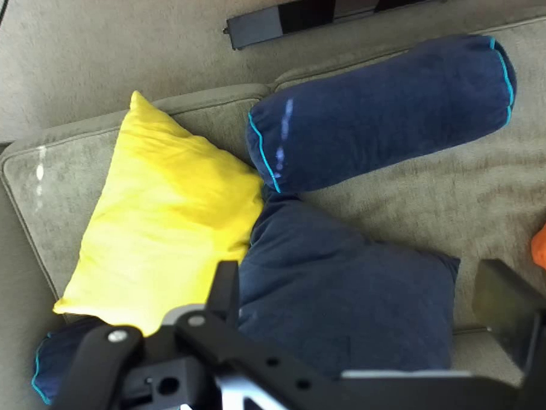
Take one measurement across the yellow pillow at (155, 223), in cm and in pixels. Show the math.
Actual size ≈ 28.7 cm
Endpoints: (97, 202), (243, 256)
Size in pixels = √((243 − 97)² + (256 − 202)²) = 156 px
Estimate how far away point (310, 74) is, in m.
0.845
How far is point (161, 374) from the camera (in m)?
0.111
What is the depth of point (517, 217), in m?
0.832
